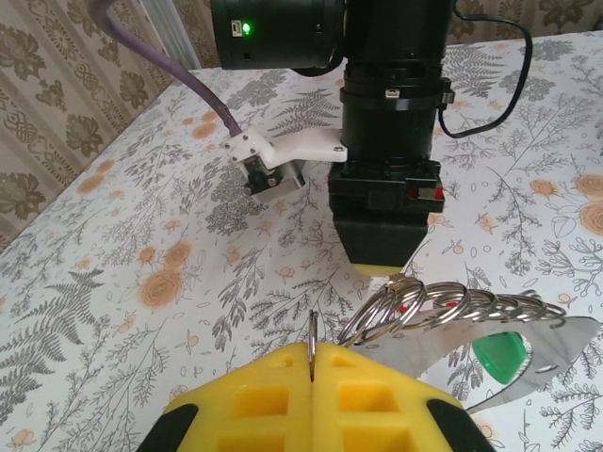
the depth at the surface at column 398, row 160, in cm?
It's about 21.0 cm away.
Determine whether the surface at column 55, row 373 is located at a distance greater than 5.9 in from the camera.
Yes
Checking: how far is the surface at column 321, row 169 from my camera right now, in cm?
The surface at column 321, row 169 sits about 42.7 cm away.
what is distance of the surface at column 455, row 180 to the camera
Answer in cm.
The depth is 36.6 cm.
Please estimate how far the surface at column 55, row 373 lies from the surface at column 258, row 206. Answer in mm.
That's roughly 245 mm.
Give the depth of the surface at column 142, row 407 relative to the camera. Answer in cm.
The depth is 28.2 cm.
